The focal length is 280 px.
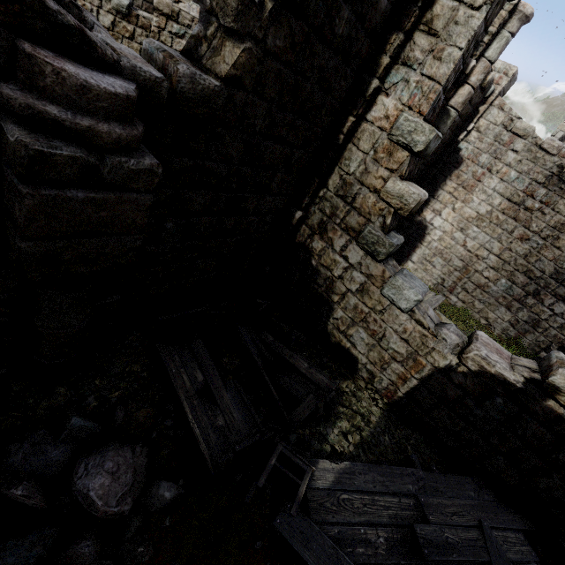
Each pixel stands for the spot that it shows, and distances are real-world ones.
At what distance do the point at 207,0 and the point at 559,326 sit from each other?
24.0 meters

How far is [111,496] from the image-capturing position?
2855 millimetres

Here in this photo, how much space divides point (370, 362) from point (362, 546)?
3.25 metres

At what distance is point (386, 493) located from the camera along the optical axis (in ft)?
14.3

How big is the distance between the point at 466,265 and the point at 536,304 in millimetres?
2932

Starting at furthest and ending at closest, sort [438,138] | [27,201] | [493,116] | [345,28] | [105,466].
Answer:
[493,116], [438,138], [345,28], [105,466], [27,201]

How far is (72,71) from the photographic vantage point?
1.86 meters

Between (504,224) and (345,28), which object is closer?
(345,28)

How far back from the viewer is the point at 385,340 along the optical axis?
5.99 meters

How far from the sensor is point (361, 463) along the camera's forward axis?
4.82 metres

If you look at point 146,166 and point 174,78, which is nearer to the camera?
point 146,166

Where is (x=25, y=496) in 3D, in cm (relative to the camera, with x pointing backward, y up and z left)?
(-250, -189, 228)

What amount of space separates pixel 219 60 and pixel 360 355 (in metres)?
5.82

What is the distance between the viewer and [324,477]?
13.5 ft

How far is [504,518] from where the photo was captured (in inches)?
193

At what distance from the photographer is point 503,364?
4922 millimetres

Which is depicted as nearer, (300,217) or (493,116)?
(300,217)

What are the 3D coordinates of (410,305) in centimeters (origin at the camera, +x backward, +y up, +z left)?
(-548, -44, -249)

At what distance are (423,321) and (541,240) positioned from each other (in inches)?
380

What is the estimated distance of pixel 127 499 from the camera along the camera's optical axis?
2982 mm

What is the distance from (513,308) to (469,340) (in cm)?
914

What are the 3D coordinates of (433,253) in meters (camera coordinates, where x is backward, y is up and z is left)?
(-13.42, 1.36, -7.15)

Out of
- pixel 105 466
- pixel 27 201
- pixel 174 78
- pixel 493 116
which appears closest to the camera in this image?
pixel 27 201
